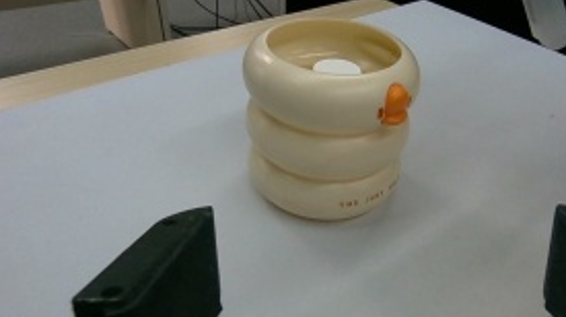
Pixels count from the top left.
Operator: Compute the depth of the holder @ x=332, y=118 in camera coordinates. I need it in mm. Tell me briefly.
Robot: The distance between the lens and the holder @ x=332, y=118 is 229 mm.
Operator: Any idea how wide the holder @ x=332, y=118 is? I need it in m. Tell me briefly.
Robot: Edge to edge, the holder @ x=332, y=118 spans 0.092 m.
